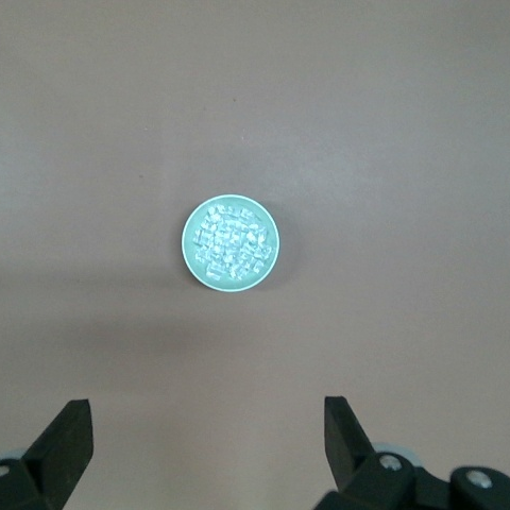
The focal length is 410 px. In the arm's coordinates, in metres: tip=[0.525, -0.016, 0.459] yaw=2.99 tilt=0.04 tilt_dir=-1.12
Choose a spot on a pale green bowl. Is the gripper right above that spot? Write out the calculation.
Pale green bowl: pixel (226, 284)
Spot straight below the gripper: (231, 271)
Gap right in the image ≈ -0.007 m
Gap up in the image ≈ -0.016 m
Image right, in the arm's axes = (cos(yaw), sin(yaw)) = (cos(2.99), sin(2.99)) = (-0.989, 0.151)
Image up, in the arm's axes = (-sin(yaw), cos(yaw)) = (-0.151, -0.989)
Move = gap right * image right + gap up * image up = -0.007 * (-0.989, 0.151) + (-0.016) * (-0.151, -0.989) = (0.009, 0.015) m
New position = tip + move = (0.525, -0.016) + (0.009, 0.015) = (0.534, -0.001) m
Length of the move = sqrt(0.009^2 + 0.015^2) = 0.017 m
Lined up (within 0.02 m)? 0.017 < 0.02, so yes
